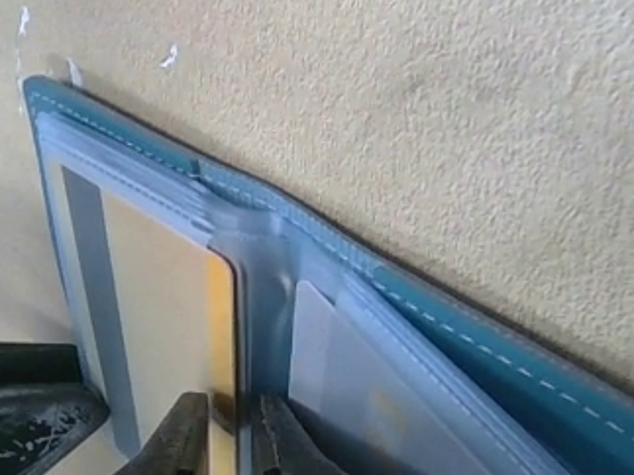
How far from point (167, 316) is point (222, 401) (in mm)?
20

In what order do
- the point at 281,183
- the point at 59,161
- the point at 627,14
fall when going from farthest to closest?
the point at 59,161 → the point at 281,183 → the point at 627,14

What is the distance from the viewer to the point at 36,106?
0.169 metres

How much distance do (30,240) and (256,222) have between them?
115 mm

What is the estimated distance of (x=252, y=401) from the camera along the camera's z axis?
0.143m

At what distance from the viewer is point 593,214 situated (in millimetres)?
92

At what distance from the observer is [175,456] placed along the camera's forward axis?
103 millimetres

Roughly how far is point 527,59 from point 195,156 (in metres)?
0.065

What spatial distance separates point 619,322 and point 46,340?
0.190 m

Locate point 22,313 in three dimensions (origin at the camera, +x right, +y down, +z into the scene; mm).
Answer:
(-97, 24, 244)

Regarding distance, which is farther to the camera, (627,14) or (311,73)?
(311,73)

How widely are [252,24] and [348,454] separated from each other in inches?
2.85

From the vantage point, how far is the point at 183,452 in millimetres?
105

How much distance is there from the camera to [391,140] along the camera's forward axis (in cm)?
11.0

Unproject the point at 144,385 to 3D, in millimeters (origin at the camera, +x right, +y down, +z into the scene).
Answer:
(-39, 34, 171)

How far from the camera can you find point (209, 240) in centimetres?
12.9

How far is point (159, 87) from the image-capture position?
145 millimetres

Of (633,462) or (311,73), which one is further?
(311,73)

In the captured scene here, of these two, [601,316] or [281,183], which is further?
[281,183]

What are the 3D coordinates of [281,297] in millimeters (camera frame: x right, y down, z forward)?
(-6, 10, 133)

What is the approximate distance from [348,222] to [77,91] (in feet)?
0.247

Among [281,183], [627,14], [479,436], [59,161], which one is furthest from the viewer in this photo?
[59,161]

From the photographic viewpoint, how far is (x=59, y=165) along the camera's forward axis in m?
0.160
